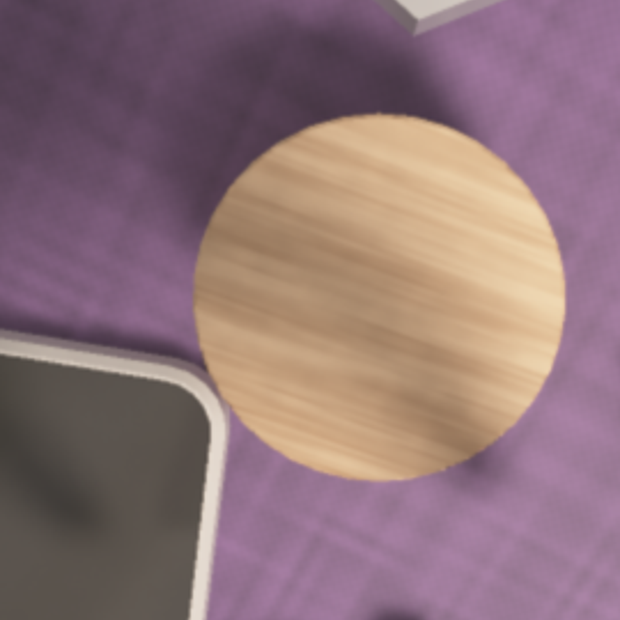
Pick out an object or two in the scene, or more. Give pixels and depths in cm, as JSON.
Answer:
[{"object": "cylinder", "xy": [380, 297], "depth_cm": 10.9}]

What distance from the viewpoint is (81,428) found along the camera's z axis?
0.143 meters

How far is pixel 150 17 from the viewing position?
137 mm

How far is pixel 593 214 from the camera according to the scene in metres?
0.137

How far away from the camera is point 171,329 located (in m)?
0.147
